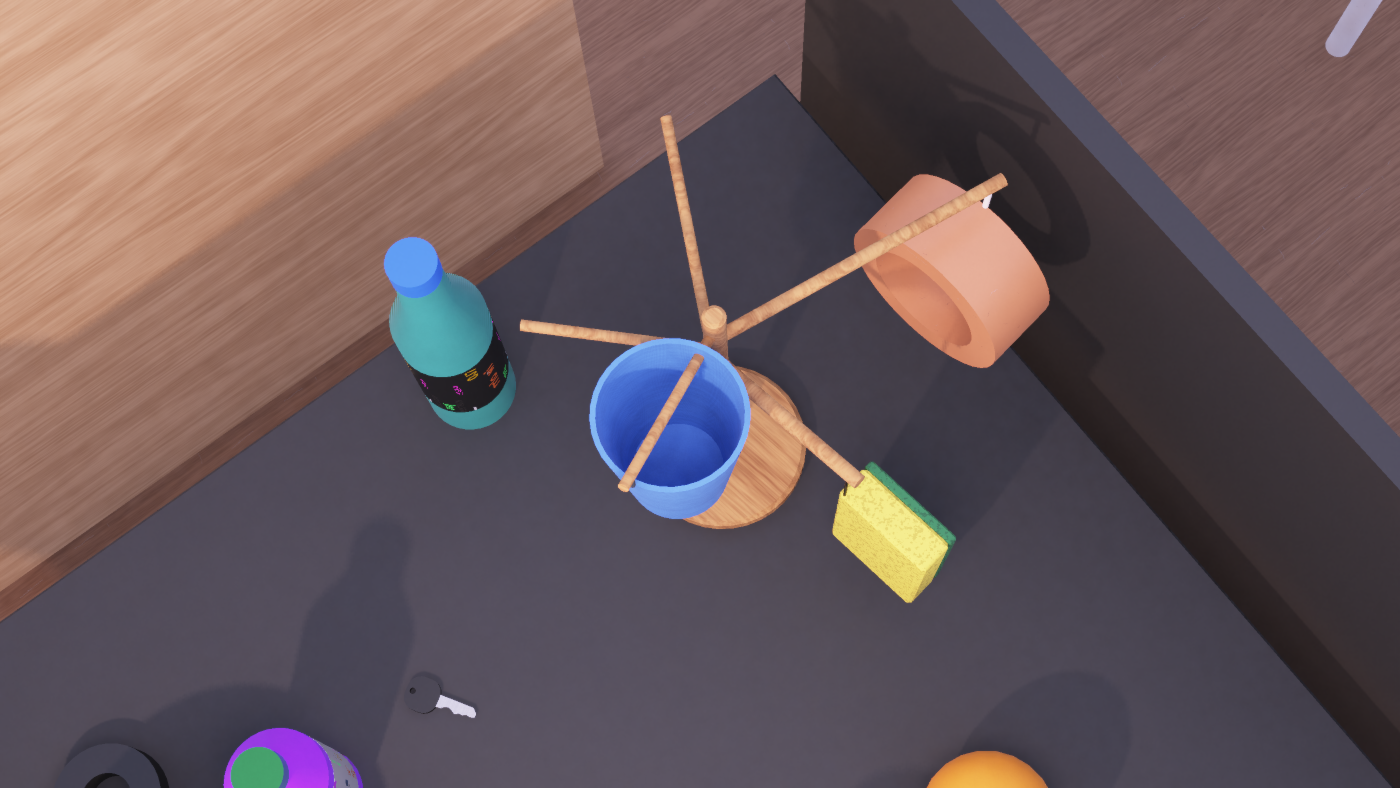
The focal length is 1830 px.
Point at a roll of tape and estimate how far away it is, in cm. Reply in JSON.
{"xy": [961, 267], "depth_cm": 103.9}
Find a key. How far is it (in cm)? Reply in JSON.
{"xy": [432, 698], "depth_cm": 117.9}
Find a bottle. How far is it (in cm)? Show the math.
Position in the image: (447, 338)
Endpoints: (402, 353), (488, 310)
Span in pixels = √((488 - 402)² + (353 - 310)²) = 96 px
Physical span ≈ 5.7 cm
Depth = focal length × physical span / span in pixels = 1830 × 5.7 / 96 = 108.7 cm
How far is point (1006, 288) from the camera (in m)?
1.049
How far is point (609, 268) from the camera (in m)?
1.268
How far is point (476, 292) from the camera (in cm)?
111.0
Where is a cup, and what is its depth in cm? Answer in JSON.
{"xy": [687, 433], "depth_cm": 107.4}
